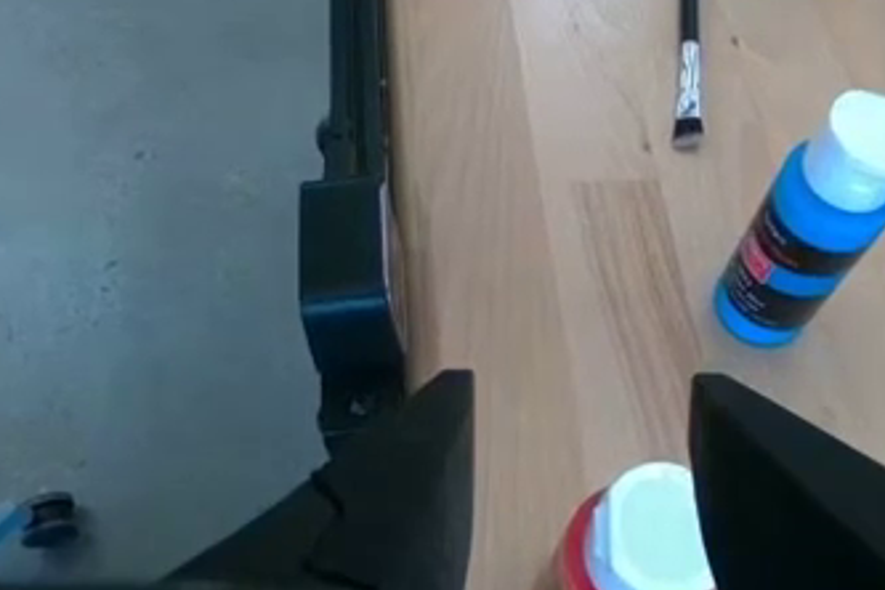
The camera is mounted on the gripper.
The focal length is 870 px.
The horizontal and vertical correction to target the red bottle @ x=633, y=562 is 1 centimeter to the right and 5 centimeters down.
